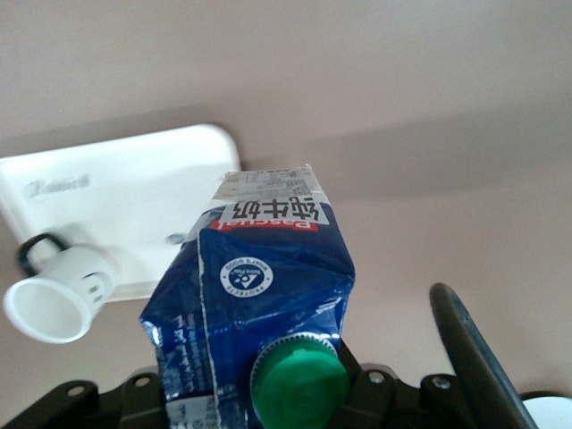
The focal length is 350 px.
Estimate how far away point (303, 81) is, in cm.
36.6
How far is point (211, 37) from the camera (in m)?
0.35
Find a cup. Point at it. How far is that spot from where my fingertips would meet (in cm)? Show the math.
Where the fingertips would meet: at (265, 341), depth ≈ 16.4 cm
Cup: at (52, 306), depth ≈ 44.7 cm
Ahead = object depth - fingertip depth = 44.7 - 16.4 = 28.3 cm
Right of the fingertips ≈ -29.7 cm
Down from the fingertips ≈ 5.8 cm
Distance = √(ahead² + right² + down²) = √(28.3² + (-29.7)² + 5.8²) = 41.4 cm
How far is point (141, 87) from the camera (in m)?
0.38
